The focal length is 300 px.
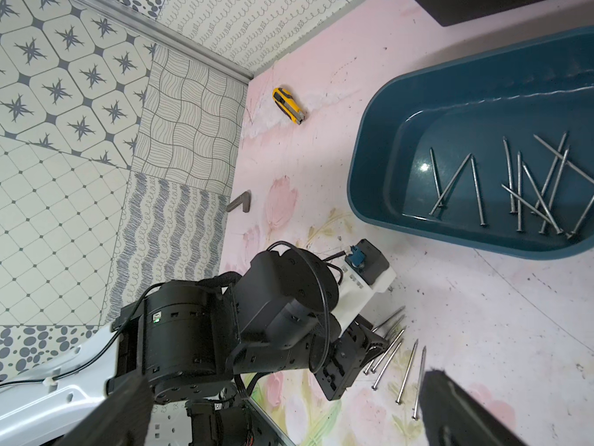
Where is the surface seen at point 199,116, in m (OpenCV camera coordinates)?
(-0.274, -0.277, 0.805)

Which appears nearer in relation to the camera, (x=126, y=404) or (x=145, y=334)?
(x=126, y=404)

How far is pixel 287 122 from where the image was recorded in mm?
646

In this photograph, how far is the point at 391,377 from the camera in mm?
371

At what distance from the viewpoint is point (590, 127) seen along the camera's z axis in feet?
0.86

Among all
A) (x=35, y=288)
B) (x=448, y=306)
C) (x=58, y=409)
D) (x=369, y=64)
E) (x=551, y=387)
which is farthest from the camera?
(x=35, y=288)

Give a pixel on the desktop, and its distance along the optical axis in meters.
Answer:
(548, 328), 0.267 meters

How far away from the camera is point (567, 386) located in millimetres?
254

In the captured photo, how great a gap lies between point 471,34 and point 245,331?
0.40 m

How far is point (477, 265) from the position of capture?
31.7 cm

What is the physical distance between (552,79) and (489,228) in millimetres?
134

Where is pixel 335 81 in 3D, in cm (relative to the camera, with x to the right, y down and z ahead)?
(6.9, -24.1, 54.1)

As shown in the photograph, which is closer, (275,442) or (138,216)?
(275,442)

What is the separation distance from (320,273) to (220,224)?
0.66 meters

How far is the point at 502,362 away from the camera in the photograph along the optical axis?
289 mm

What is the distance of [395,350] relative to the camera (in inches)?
14.57

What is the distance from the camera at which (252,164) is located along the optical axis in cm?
74.8

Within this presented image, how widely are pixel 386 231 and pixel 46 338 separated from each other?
0.74 metres
